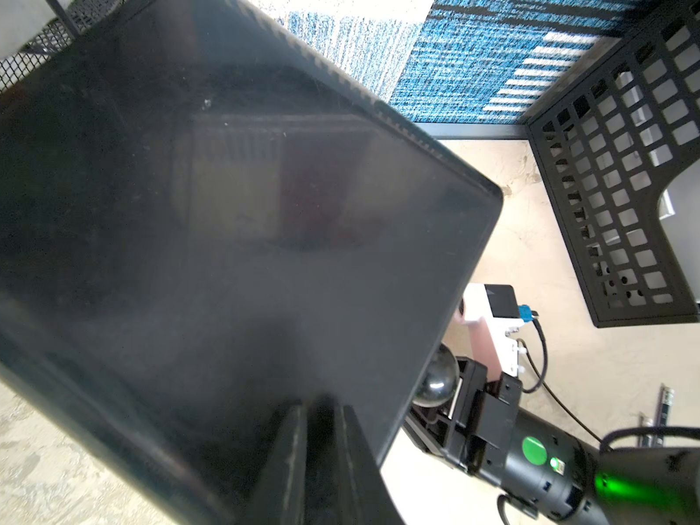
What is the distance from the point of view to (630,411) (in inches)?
13.07

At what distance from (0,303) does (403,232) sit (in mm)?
132

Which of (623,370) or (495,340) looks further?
(623,370)

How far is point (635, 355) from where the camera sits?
0.349 m

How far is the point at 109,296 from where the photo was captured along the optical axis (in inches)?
3.22

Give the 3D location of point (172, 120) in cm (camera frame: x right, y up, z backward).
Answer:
(-6.7, 5.0, -10.4)

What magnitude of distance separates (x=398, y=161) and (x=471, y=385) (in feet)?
0.497

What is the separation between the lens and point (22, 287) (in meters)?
0.076

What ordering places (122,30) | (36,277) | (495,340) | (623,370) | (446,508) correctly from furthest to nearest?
(623,370)
(446,508)
(495,340)
(122,30)
(36,277)

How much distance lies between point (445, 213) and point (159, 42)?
0.456 ft

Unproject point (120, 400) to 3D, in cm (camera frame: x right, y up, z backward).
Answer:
(-6.2, -3.5, -7.5)

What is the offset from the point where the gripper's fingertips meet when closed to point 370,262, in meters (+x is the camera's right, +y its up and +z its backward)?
(0.015, 0.049, -0.021)

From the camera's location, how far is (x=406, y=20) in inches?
11.16

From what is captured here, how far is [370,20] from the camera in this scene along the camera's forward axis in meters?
0.276

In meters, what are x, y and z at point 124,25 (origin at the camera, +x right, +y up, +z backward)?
(-0.092, 0.090, -0.110)

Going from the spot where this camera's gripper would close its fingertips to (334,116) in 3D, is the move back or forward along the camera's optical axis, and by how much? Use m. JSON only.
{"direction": "forward", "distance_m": 0.035}

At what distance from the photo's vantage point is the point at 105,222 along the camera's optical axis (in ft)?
0.287

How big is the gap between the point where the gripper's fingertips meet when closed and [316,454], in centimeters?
2.1

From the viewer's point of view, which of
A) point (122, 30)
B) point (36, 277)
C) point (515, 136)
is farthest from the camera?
point (515, 136)

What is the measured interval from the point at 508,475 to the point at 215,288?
0.654 ft

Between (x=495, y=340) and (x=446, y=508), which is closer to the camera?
(x=495, y=340)

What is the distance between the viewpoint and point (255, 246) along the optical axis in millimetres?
101

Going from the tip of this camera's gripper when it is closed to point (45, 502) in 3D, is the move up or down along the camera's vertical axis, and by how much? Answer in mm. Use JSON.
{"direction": "down", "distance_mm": 114}

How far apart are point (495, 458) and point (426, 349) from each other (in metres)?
0.119

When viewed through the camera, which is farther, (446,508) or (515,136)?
(515,136)

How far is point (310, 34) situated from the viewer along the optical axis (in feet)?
0.908

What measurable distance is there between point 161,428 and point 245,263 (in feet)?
0.161
